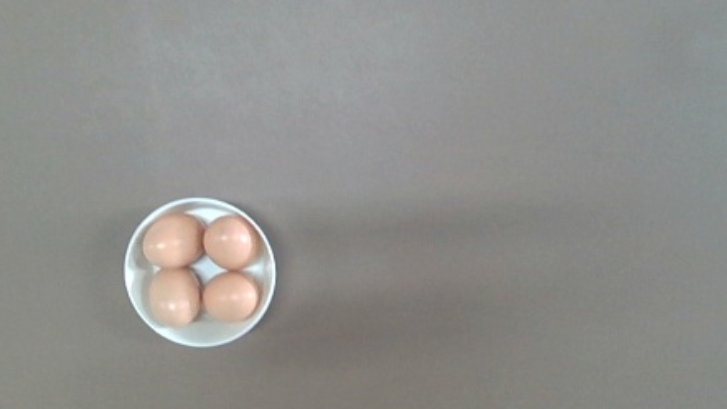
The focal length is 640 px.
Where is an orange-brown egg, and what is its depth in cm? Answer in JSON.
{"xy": [231, 239], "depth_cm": 49.3}
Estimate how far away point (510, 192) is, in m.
0.534
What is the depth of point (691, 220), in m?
0.535
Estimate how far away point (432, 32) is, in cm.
51.8
